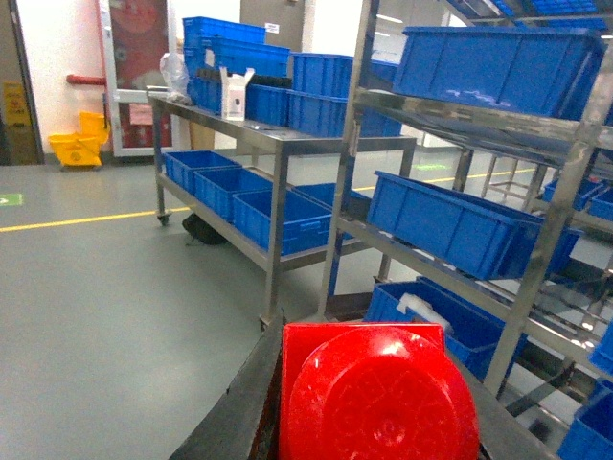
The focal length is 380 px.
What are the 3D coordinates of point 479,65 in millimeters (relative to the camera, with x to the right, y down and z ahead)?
(407, -421, 922)

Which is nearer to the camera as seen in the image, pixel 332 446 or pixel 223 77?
pixel 332 446

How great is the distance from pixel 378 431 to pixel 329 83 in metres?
1.657

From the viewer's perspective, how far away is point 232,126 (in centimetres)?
171.0

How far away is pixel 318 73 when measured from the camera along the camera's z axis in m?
1.611

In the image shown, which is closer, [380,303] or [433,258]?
[433,258]

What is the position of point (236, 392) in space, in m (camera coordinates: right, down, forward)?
(-0.014, 0.028, 0.070)

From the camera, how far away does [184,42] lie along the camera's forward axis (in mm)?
2296

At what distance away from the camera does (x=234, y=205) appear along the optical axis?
1.867 metres

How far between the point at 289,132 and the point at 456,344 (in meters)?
1.051

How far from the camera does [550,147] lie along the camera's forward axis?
0.909 meters

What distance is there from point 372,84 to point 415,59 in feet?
0.834

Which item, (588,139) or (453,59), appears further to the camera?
(453,59)

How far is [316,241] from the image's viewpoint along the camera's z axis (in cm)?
176.0

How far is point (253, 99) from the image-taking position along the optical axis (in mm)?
1924

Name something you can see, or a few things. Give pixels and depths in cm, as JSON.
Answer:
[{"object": "red block", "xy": [378, 398], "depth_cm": 6.3}, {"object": "steel shelf", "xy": [575, 182], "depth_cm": 74.4}]

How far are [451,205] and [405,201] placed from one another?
15.9cm

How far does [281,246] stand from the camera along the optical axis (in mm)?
1579
